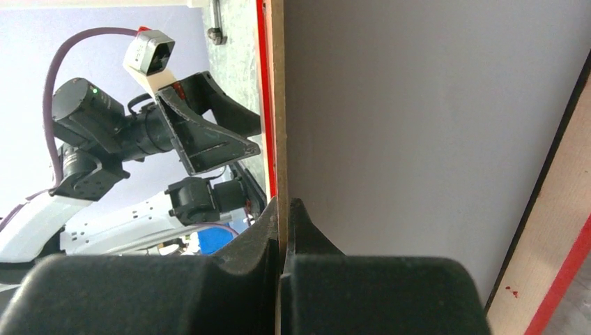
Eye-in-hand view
[request] Does the wood strip seen at column 559, row 206 lie closer than 8 inches to the tips of the claw?
A: Yes
B: No
[reply] A: Yes
